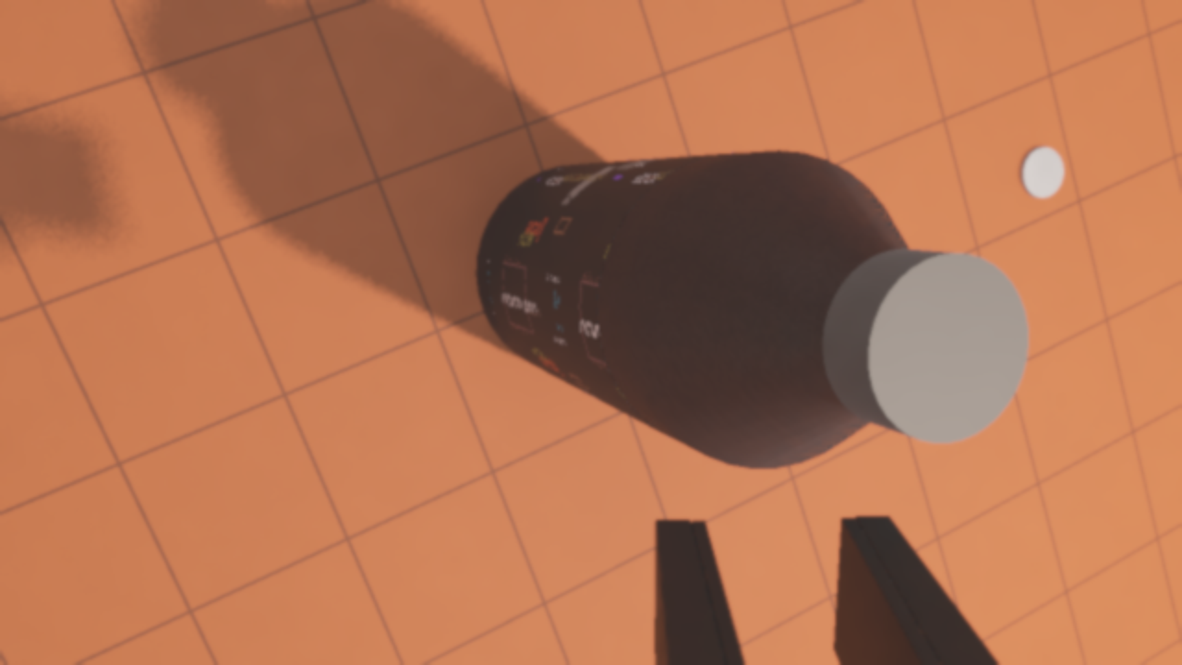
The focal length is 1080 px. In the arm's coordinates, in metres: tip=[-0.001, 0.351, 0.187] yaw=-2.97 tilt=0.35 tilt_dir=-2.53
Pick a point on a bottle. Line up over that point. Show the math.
Bottle: at (748, 305)
Going straight down, the gripper lands at: (478, 382)
Error right in the picture ≈ 0.014 m
Error up in the picture ≈ 0.038 m
Picture right, in the arm's axes = (cos(yaw), sin(yaw)) = (cos(-2.97), sin(-2.97)) = (-0.985, -0.171)
Picture up, in the arm's axes = (-sin(yaw), cos(yaw)) = (0.171, -0.985)
Move = error right × picture right + error up × picture up = 0.014 × (-0.985, -0.171) + 0.038 × (0.171, -0.985) = (-0.007, -0.040) m
New position = tip + move = (-0.001, 0.351) + (-0.007, -0.040) = (-0.008, 0.311) m
Length of the move = √((-0.007)² + (-0.040)²) = 0.041 m
Lined up before the move (within 0.02 m)? 0.041 ≥ 0.02, so no
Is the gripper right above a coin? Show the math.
Coin: at (1042, 172)
Going straight down, the gripper lands at: (478, 382)
Error right in the picture ≈ 0.208 m
Error up in the picture ≈ 0.062 m
Picture right, in the arm's axes = (cos(yaw), sin(yaw)) = (cos(-2.97), sin(-2.97)) = (-0.985, -0.171)
Picture up, in the arm's axes = (-sin(yaw), cos(yaw)) = (0.171, -0.985)
Move = error right × picture right + error up × picture up = 0.208 × (-0.985, -0.171) + 0.062 × (0.171, -0.985) = (-0.194, -0.097) m
New position = tip + move = (-0.001, 0.351) + (-0.194, -0.097) = (-0.195, 0.254) m
Length of the move = √((-0.194)² + (-0.097)²) = 0.217 m
Lined up (within 0.02 m)? 0.217 ≥ 0.02, so no
